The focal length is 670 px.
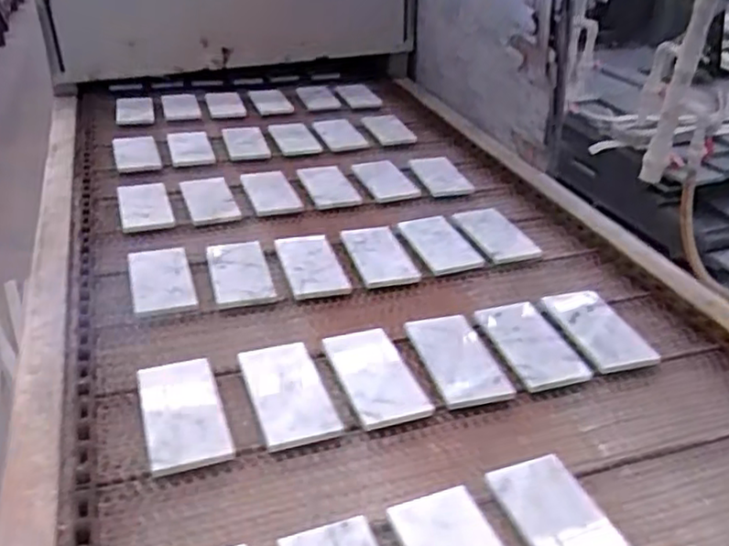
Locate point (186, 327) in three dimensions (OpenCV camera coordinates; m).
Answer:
(-0.240, 0.074, 0.908)

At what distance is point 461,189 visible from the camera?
1370 millimetres

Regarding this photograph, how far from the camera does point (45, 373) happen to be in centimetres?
78.8

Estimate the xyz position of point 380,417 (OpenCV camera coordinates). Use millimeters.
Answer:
(18, 161, 752)

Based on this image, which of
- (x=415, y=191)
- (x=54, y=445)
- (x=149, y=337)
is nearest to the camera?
(x=54, y=445)

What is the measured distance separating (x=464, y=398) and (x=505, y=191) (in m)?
0.706

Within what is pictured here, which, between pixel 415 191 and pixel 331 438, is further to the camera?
pixel 415 191

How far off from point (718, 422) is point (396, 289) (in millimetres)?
452

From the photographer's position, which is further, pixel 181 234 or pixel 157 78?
pixel 157 78

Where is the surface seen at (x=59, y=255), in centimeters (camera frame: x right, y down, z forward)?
(-46.7, -2.7, 102.9)

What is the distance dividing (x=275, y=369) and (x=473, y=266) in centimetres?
40.6

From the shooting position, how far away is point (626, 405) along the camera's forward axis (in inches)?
31.54

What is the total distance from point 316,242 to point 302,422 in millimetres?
414

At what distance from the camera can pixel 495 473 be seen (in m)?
0.671

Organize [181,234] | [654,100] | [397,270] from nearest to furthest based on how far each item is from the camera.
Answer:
[397,270]
[181,234]
[654,100]

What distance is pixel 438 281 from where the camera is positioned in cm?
103.5

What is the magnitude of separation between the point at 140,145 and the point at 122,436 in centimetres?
91.0

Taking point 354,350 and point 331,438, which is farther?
point 354,350

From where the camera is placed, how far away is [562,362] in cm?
84.0

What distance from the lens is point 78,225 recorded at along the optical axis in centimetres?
113.1

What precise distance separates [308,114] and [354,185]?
1.629 ft

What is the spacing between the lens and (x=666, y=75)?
8.577ft

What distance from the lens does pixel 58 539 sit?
24.11 inches
